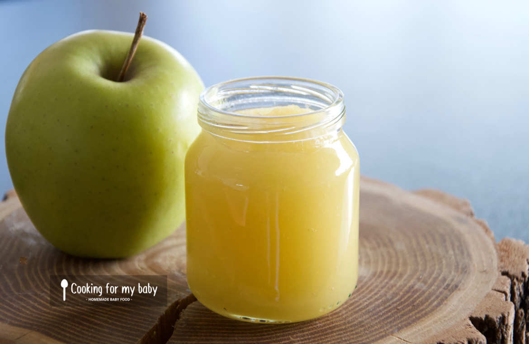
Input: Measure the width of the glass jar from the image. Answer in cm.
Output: About 5.6 cm.
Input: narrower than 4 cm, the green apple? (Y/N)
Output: N.
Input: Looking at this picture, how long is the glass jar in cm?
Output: About 8.1 cm.
